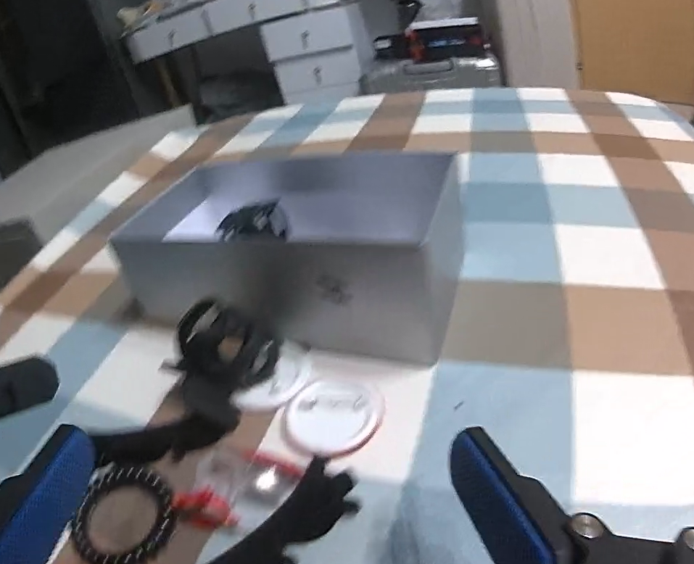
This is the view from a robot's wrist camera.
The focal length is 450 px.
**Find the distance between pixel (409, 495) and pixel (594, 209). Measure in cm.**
Straight line: 23.8 cm.

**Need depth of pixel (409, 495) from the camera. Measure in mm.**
It's roughly 150 mm from the lens.

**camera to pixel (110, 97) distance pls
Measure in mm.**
Somewhere near 1742 mm.

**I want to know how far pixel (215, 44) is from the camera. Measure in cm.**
Close to 195.7 cm.

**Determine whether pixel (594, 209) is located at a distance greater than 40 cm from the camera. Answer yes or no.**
no

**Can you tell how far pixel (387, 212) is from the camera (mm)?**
Approximately 270 mm.

